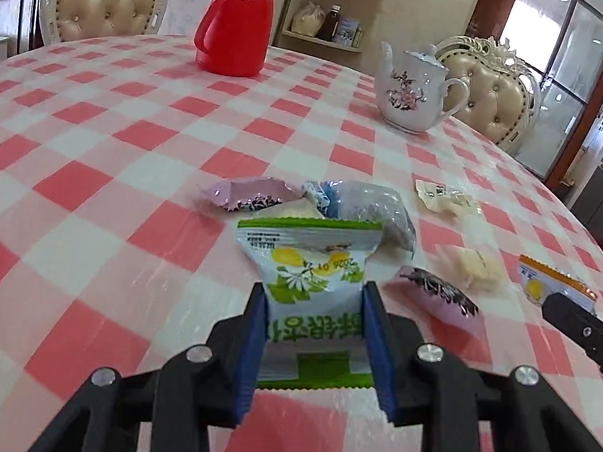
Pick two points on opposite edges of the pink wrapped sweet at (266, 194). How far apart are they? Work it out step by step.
True size ~ 8.3 cm
Opposite edges: (203, 194), (304, 194)
Size in the image = 304 - 203 = 101 px
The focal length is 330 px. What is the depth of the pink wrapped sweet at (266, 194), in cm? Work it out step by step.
Depth = focal length * true size / size in the image = 330 * 8.3 / 101 = 27.1 cm
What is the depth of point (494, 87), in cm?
115.2
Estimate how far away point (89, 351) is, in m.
0.129
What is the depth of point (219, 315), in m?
0.179
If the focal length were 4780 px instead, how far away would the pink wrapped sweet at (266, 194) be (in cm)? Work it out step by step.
Depth = focal length * true size / size in the image = 4780 * 8.3 / 101 = 392.8 cm
